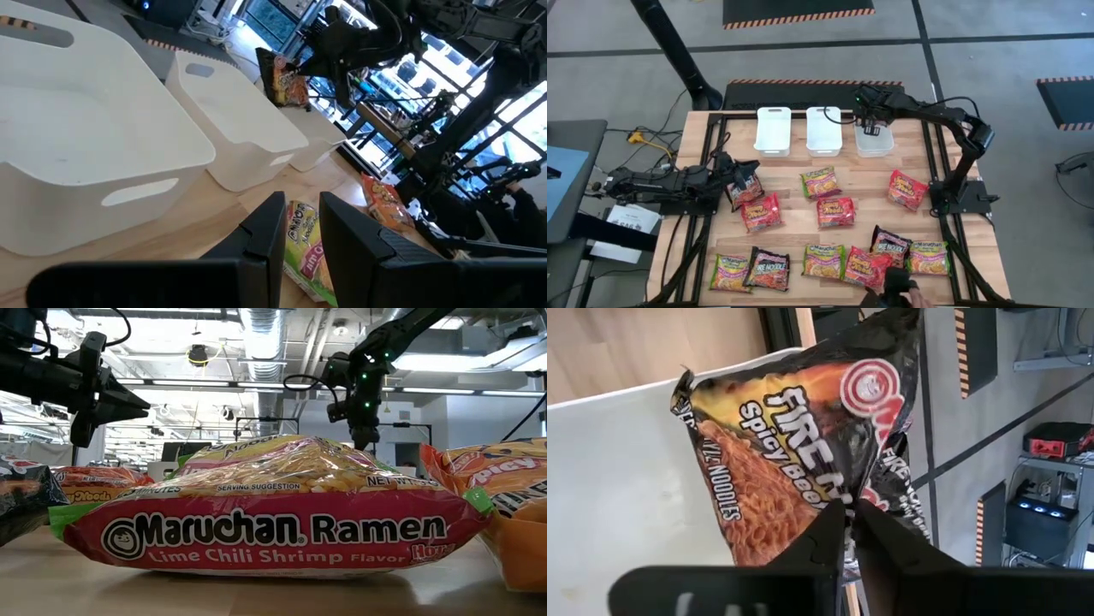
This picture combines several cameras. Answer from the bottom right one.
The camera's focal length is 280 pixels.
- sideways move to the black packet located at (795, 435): left by 0.9 inches
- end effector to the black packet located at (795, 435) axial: 0.3 inches
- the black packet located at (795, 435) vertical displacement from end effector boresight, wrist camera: up by 1.1 inches
